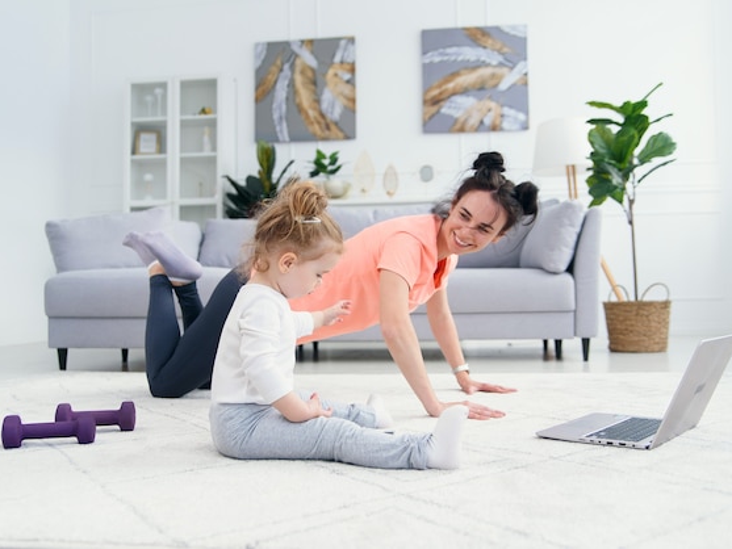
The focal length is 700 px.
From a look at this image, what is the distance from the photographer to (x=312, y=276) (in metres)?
1.32

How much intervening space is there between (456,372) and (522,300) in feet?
4.25

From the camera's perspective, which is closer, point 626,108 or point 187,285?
point 187,285

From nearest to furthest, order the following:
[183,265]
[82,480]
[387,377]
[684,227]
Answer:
[82,480] → [183,265] → [387,377] → [684,227]

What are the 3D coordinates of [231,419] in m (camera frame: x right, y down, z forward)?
(-0.25, 0.27, 1.31)

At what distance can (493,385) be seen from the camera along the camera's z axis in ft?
7.27

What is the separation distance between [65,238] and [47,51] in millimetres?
2615

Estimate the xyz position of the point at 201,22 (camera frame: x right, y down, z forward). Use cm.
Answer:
(-134, -205, 566)

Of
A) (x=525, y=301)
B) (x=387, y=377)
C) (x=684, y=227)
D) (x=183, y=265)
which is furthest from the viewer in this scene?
(x=684, y=227)

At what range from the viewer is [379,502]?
1.01 metres

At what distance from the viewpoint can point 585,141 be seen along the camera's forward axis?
14.4 feet

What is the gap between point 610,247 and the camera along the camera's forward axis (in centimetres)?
519

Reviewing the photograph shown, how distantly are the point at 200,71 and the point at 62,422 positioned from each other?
4645mm

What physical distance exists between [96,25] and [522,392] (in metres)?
5.15

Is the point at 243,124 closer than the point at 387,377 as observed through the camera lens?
No

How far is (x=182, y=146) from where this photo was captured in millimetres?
5610

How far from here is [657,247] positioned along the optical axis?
5144mm

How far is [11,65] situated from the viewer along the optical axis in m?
4.97

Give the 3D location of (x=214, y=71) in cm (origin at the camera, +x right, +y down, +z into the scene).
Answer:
(-121, -162, 557)

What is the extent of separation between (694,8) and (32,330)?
544 centimetres

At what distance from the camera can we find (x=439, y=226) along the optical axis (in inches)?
70.8

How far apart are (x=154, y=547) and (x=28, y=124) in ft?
16.9

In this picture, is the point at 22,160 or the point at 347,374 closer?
the point at 347,374
